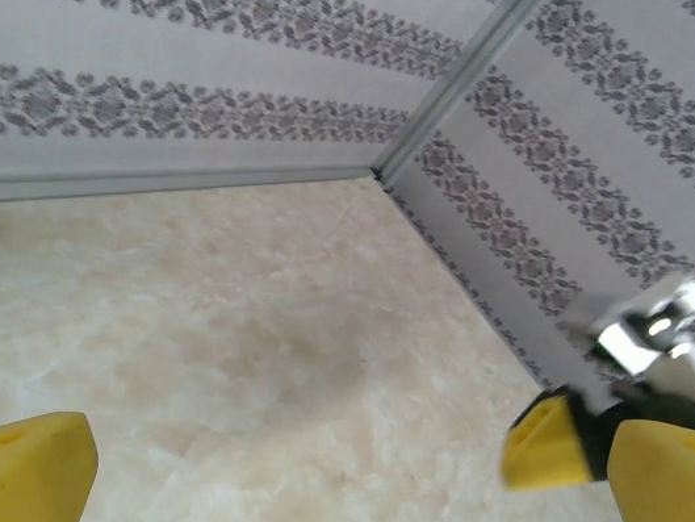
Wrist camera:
How much distance separates the camera from pixel (413, 320)? Answer in a sentence.
=> The depth is 0.660 meters.
Say which is nearer to the lens: pixel (34, 157) or pixel (506, 264). Answer in a sentence.
=> The nearer one is pixel (34, 157).
Tell me the distance between pixel (413, 320) and pixel (657, 521). Answer in a sentence.
=> My estimate is 0.579 meters.
I need to know: is pixel (455, 28) nearer the camera than pixel (657, 521) is?
=> no
Tell me how much more distant pixel (122, 255) is than pixel (255, 517). Answer in a sentence.
=> It's 0.083 meters deeper.
How much is the distance from pixel (506, 264) to pixel (255, 517)? Tell me briefly.
=> Roughly 0.576 meters in a straight line.
